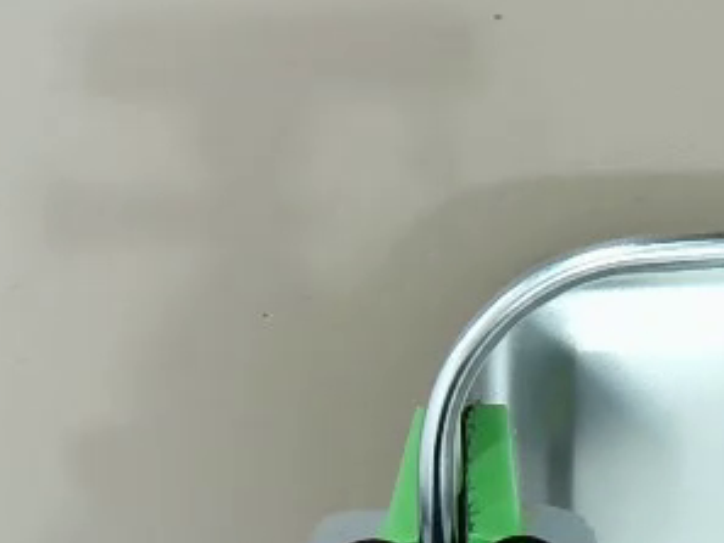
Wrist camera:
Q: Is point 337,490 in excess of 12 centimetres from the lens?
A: yes
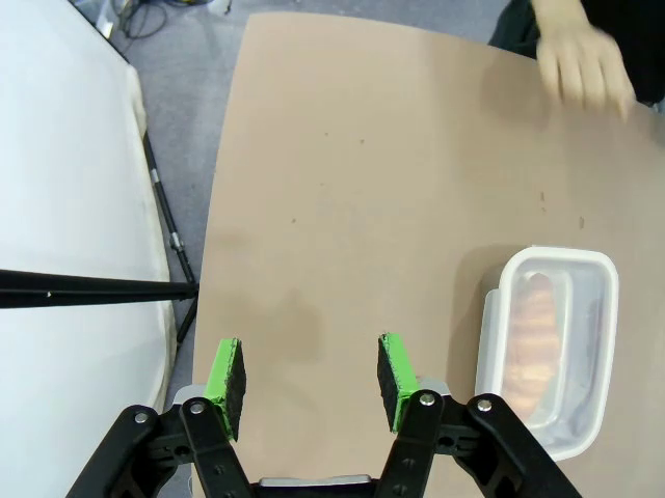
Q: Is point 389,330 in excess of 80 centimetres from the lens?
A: no
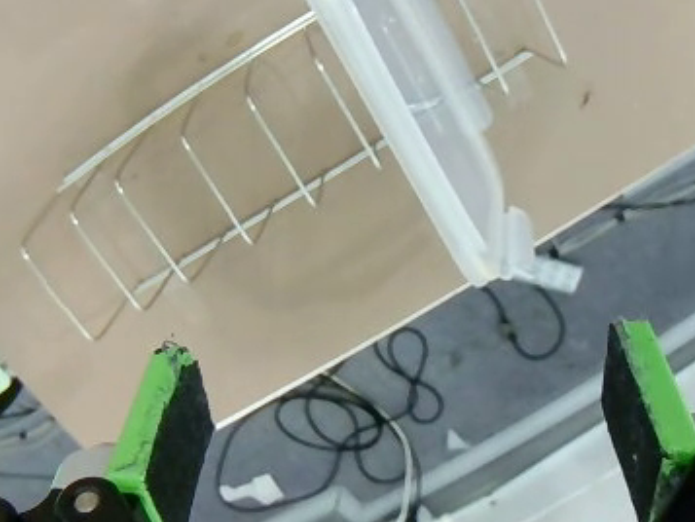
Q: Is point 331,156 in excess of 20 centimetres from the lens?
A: yes
